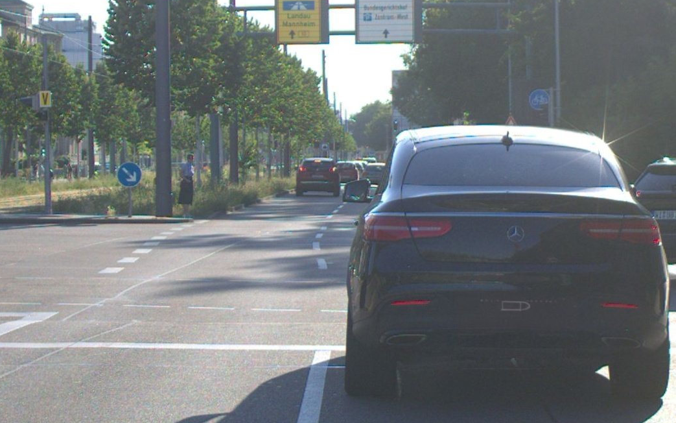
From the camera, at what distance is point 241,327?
20301 mm

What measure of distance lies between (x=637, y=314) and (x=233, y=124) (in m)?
65.1

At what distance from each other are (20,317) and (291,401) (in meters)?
7.95

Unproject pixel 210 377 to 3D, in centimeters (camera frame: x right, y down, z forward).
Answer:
(-88, 115, 1542)

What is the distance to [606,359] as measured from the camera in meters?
13.3

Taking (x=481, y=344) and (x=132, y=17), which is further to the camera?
(x=132, y=17)

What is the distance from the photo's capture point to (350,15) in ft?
253

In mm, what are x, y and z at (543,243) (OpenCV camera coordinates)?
(1181, 182, 12768)

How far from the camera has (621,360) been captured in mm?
13301

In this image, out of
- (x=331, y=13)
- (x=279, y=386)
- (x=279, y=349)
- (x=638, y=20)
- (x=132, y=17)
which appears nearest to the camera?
(x=279, y=386)

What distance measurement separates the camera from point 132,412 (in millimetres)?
13218

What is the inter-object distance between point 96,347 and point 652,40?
1985 inches

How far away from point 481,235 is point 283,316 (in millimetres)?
9151

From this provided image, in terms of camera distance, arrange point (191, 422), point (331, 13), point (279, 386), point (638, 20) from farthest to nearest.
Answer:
1. point (331, 13)
2. point (638, 20)
3. point (279, 386)
4. point (191, 422)

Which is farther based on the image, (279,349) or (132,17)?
(132,17)

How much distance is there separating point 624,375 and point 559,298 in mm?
1036

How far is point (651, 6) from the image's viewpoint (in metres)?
67.0

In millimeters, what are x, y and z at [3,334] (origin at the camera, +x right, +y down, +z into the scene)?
(-2906, 1058, 19257)

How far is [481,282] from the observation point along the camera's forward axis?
12909 mm

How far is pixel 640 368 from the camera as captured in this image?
544 inches

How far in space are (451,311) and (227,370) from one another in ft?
11.9

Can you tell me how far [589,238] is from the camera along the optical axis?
12.8m
